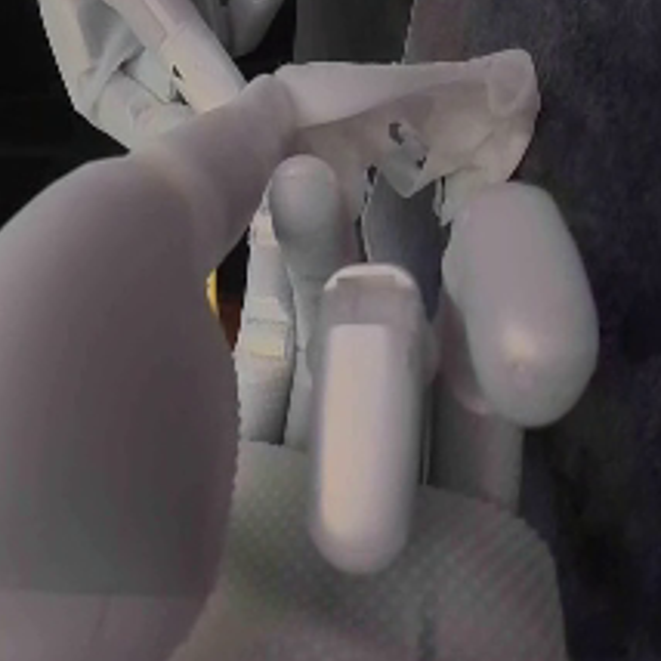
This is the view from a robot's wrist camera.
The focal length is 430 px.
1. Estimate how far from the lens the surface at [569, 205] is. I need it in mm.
113 millimetres.
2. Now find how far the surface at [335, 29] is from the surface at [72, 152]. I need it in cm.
Roughly 98.9 centimetres in a straight line.
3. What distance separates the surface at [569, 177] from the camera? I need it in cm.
Close to 11.2 centimetres.
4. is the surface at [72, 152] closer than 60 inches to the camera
yes
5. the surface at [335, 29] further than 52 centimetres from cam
no
